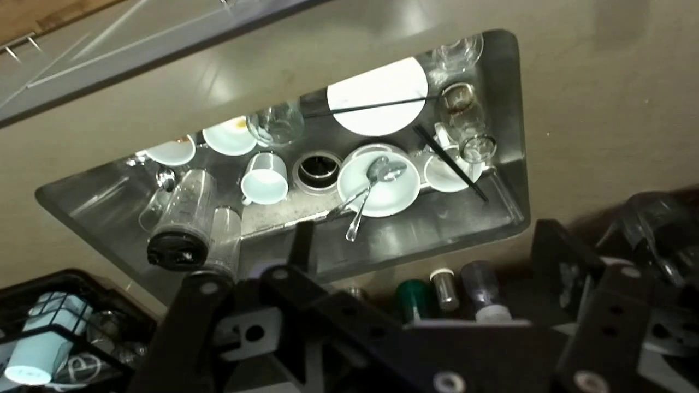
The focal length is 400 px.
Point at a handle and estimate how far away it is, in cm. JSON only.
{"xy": [353, 230], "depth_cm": 84.3}
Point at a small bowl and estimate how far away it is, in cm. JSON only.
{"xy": [394, 195], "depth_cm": 82.9}
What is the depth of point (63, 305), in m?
0.687
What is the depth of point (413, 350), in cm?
7.7
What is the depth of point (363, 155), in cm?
75.8
